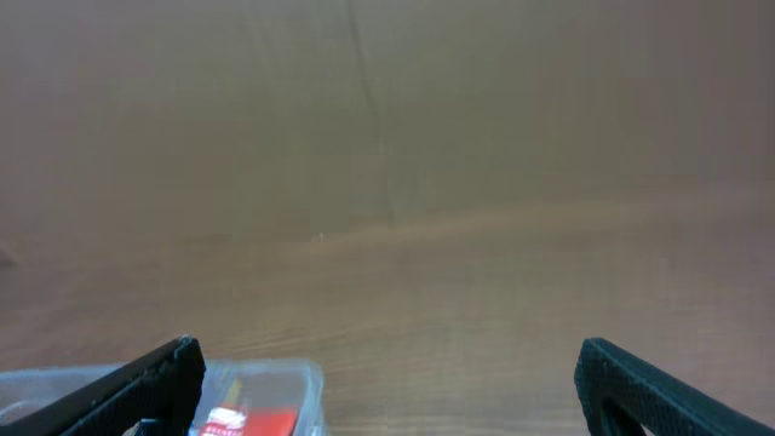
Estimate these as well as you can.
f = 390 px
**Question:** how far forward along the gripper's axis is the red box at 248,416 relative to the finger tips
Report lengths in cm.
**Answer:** 12.1

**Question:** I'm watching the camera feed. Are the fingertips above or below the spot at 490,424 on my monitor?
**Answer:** above

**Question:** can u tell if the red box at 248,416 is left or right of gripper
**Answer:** left

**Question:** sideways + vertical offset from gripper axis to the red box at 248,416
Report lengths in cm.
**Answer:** 9.7 left / 17.4 down

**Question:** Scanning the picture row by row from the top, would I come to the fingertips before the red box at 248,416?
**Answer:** yes

